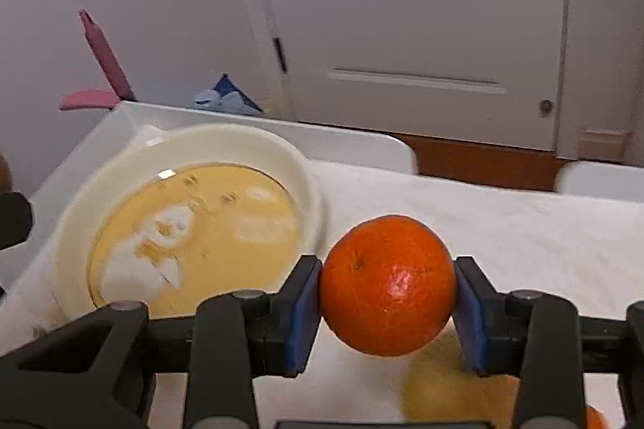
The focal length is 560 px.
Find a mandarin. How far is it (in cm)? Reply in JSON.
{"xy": [389, 284], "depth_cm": 12.0}
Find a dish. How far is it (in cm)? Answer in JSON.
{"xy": [293, 164], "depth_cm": 38.7}
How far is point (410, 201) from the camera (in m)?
0.38
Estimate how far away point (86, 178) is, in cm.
42.2
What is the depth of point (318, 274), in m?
0.13
